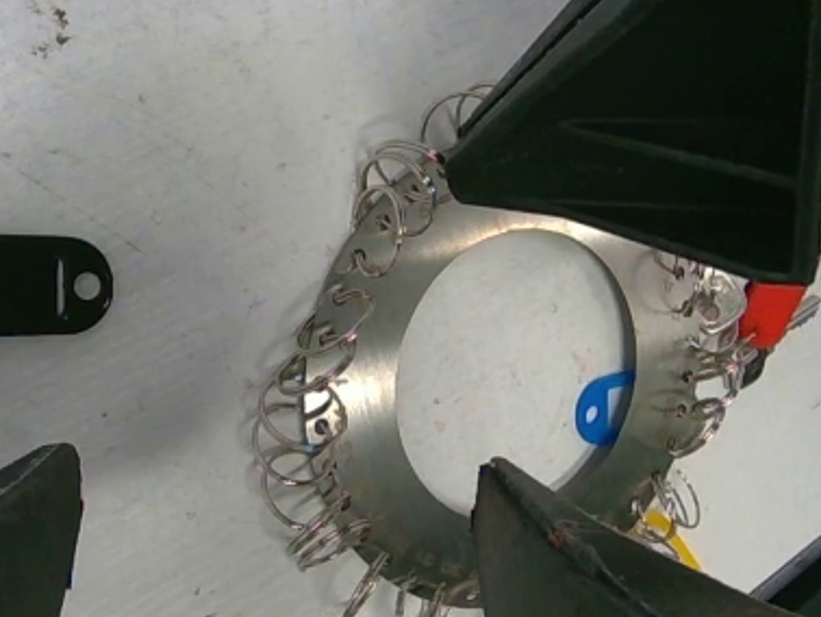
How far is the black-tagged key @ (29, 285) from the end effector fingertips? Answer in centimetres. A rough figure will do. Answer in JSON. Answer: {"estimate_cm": 7}
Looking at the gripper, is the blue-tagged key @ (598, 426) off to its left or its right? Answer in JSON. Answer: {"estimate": "right"}
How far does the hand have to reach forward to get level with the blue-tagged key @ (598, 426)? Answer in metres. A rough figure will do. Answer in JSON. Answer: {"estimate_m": 0.08}
